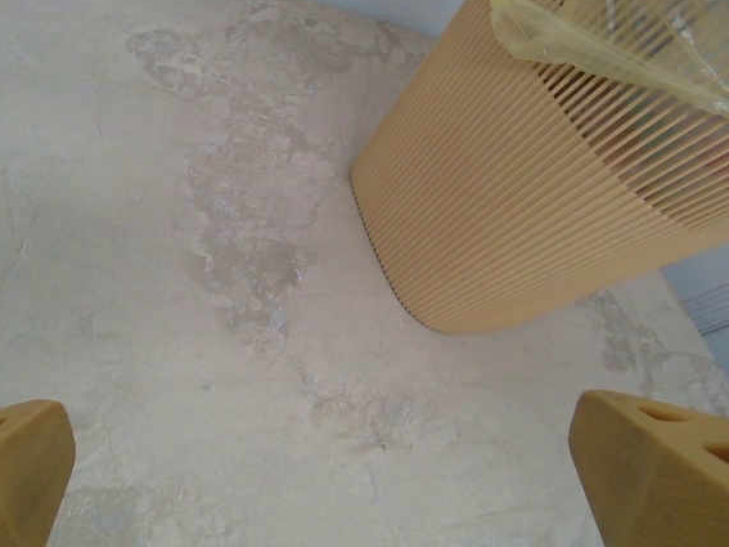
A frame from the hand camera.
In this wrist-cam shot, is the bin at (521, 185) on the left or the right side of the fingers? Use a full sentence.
The bin at (521, 185) is positioned to the gripper's right.

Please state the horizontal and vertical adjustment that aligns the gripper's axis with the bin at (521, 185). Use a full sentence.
The sideways and vertical offset from the gripper's axis to the bin at (521, 185) is 12.4cm right and 3.4cm down.

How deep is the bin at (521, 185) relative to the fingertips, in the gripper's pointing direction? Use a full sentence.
In the gripper's forward direction, the gap from the tips to the bin at (521, 185) measures 21.6cm.

